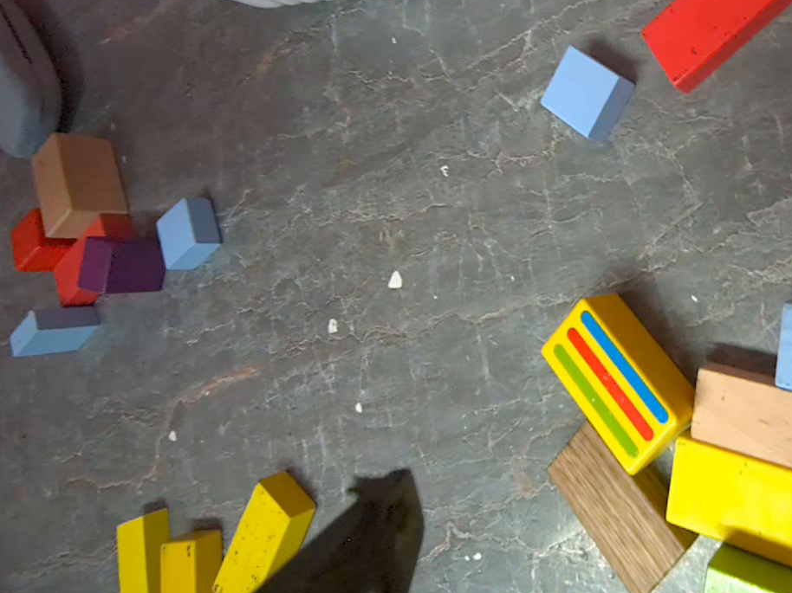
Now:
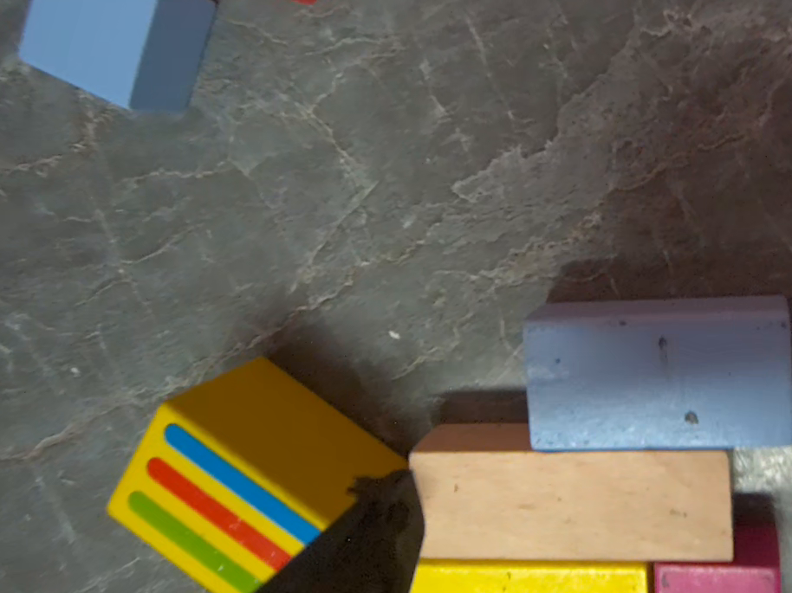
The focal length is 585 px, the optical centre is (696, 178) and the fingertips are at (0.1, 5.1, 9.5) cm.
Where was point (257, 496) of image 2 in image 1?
[623, 367]
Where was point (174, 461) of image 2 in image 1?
[582, 332]
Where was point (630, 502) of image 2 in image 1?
out of view
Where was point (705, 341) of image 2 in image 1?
out of view
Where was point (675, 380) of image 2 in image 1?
out of view
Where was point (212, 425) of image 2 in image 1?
[604, 318]
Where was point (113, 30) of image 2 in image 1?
[591, 95]
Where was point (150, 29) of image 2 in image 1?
[608, 97]
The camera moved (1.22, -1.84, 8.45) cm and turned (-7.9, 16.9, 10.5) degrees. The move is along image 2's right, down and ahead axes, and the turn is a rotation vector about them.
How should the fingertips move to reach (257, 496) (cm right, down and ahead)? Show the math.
Same point in image 1: (623, 367)
Lens distortion: small
Without the rotation = (623, 367) rotated by (7.9, -16.9, -10.5) degrees = (474, 318)
Disparity in x = 474 - 257 = 217 px
Pixels from centre = 474 - 696 = -222 px
Depth = (focal length · move right - pixels from centre · move ahead) / disparity = (585 · 1.22 - (-222) · 8.45) / 217 = (713.7 - (-1875.9)) / 217 = 2589.6 / 217 = 11.9 cm
Right of the camera ≈ -8.9 cm
Down from the camera ≈ 6.1 cm
From the fingertips = (right, down, depth) - fingertips = (-8.9, 6.1, 11.9) - (0.1, 5.1, 9.5) = (-9.0, 1.0, 2.4) cm
If I closed now, would that point be between the fingertips? no
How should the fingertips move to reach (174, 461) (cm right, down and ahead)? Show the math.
Same point in image 1: (582, 332)
Lens distortion: small
Without the rotation = (582, 332) rotated by (7.9, -16.9, -10.5) degrees = (420, 295)
Disparity in x = 420 - 174 = 246 px
Pixels from centre = 420 - 696 = -276 px
Depth = (focal length · move right - pixels from centre · move ahead) / disparity = (585 · 1.22 - (-276) · 8.45) / 246 = (713.7 - (-2332.2)) / 246 = 3045.9 / 246 = 12.4 cm
Right of the camera ≈ -11.1 cm
Down from the camera ≈ 5.6 cm
From the fingertips = (right, down, depth) - fingertips = (-11.1, 5.6, 12.4) - (0.1, 5.1, 9.5) = (-11.2, 0.5, 2.9) cm
If I closed now, would that point be between the fingertips? no
